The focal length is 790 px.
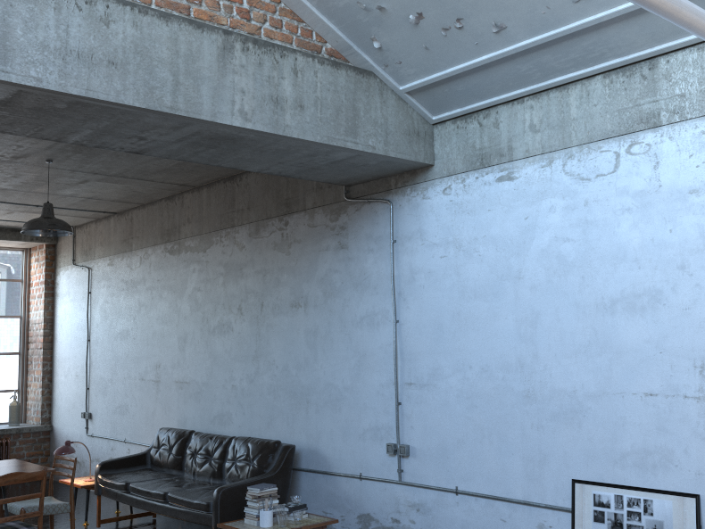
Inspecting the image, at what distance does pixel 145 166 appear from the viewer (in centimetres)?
844

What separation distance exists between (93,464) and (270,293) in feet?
15.9

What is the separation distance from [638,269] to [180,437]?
5591mm

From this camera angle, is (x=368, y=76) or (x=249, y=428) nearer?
(x=368, y=76)

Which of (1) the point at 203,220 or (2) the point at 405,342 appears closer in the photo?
(2) the point at 405,342

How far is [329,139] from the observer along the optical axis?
231 inches

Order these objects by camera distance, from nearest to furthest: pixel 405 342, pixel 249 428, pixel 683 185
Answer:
pixel 683 185, pixel 405 342, pixel 249 428

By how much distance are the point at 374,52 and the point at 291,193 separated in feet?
7.81

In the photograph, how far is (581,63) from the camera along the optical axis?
5471 mm

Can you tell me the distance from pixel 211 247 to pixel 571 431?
5.07 meters

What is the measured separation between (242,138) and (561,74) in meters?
2.33

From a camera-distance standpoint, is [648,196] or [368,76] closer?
[648,196]

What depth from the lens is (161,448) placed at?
907 centimetres

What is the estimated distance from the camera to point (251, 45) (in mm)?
5474

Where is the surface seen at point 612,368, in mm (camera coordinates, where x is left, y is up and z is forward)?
(-1740, -697, 5308)

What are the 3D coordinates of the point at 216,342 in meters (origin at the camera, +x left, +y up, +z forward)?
(1.55, -0.88, 9.04)

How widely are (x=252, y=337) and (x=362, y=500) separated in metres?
2.26

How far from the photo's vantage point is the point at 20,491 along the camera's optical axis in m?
11.3

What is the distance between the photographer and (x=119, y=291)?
11.0 m

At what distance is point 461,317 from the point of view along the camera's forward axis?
6.32 metres

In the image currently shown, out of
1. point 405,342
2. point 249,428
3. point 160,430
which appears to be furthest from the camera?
point 160,430

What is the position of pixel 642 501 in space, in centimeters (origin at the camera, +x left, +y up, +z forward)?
(-185, -151, 509)

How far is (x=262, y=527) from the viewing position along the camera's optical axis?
6626 mm
